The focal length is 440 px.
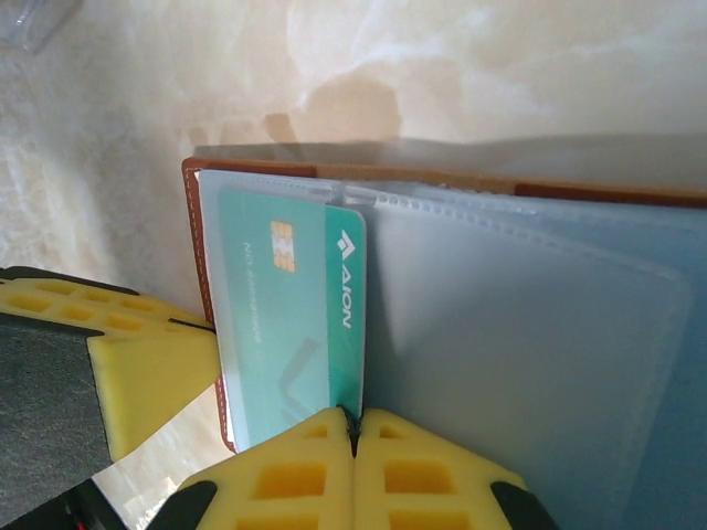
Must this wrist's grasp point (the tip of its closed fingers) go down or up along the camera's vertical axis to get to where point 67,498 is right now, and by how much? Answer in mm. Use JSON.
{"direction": "down", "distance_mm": 150}

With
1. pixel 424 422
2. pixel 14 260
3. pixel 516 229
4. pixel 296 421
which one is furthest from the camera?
pixel 14 260

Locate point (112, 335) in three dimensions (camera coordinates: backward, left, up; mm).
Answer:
(-114, 64, -17)

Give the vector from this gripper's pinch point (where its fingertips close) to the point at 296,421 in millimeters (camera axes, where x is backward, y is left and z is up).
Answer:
(-18, 15, -3)

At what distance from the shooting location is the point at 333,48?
3.44 inches

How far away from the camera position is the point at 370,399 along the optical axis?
9.1 cm

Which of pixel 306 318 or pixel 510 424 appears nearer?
pixel 510 424

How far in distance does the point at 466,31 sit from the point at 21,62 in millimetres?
233

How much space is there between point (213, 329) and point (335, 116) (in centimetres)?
8.1

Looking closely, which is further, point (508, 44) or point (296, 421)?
point (296, 421)

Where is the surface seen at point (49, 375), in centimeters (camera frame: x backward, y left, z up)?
(-10.5, 7.5, -2.6)

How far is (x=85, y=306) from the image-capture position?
12.5 cm

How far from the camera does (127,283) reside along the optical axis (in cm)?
19.1

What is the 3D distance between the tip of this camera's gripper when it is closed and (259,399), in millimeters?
41

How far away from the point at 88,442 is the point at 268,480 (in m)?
0.070

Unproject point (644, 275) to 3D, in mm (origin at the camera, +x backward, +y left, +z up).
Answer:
(-51, -35, -1)

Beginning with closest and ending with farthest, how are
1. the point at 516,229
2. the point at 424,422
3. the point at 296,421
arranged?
the point at 516,229
the point at 424,422
the point at 296,421

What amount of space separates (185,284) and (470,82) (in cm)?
12.1

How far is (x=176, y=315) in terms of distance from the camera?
0.142 m

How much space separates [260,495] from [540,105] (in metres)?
0.073

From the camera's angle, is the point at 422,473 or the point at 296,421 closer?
the point at 422,473

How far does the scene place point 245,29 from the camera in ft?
0.336

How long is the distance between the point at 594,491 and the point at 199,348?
107mm

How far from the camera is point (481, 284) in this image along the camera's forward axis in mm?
66

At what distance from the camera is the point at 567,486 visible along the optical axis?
0.064 meters

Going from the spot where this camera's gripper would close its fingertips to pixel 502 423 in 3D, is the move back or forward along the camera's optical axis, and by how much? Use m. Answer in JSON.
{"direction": "back", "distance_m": 0.024}

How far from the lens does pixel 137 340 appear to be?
115mm
